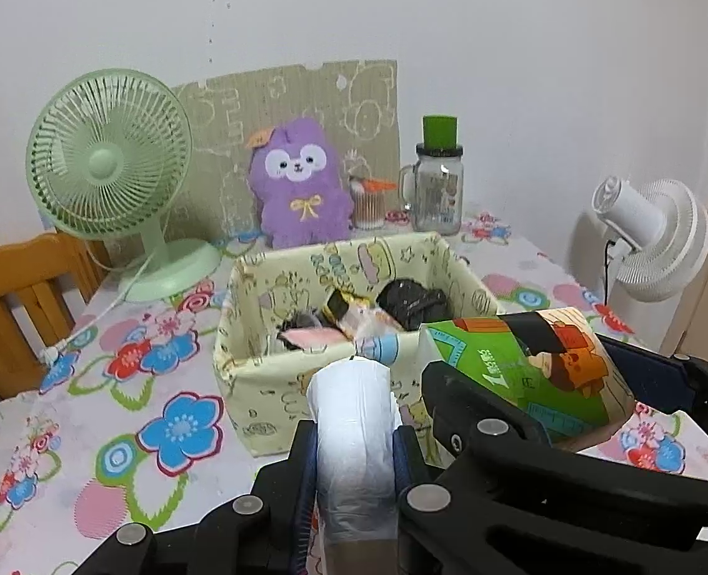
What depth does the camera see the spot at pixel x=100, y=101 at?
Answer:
329 mm.
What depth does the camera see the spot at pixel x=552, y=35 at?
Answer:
581 mm.
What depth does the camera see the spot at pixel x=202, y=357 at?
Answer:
381 mm.
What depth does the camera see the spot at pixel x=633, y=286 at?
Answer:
658 mm.
